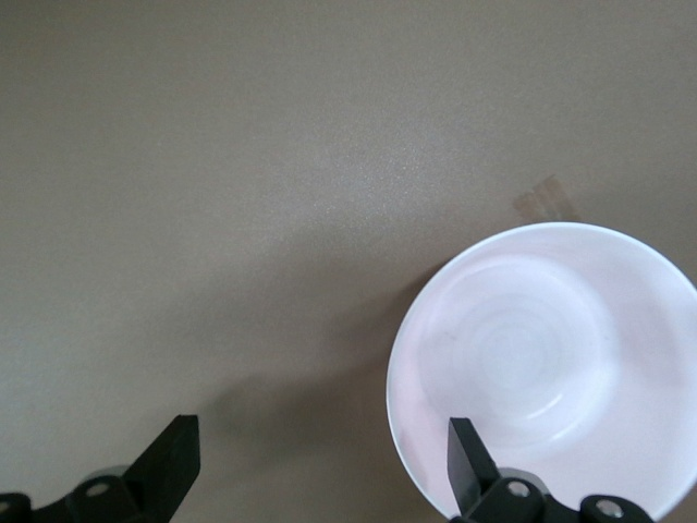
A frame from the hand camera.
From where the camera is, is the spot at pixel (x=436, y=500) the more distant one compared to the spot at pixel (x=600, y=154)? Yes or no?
no

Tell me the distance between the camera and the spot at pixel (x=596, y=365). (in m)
0.183 m

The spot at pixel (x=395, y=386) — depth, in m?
0.176 m

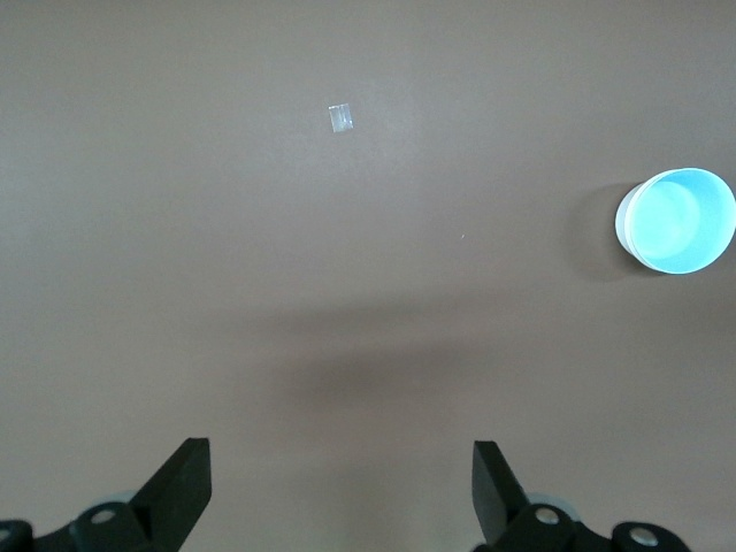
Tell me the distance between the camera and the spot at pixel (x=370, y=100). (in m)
0.525 m

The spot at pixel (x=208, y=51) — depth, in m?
0.515 m

